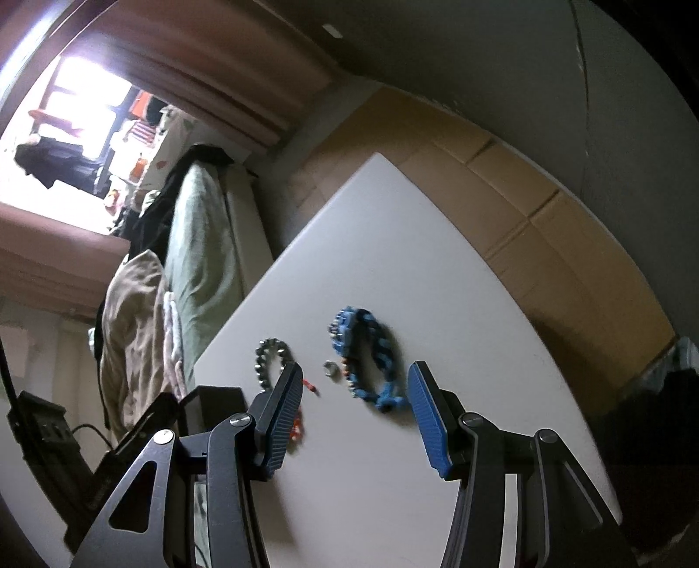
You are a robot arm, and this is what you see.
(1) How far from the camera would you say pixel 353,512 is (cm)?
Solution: 17.4 cm
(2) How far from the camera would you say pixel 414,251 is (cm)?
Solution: 19.1 cm
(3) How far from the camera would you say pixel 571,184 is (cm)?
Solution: 42.6 cm
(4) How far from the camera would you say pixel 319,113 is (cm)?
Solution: 118.1 cm
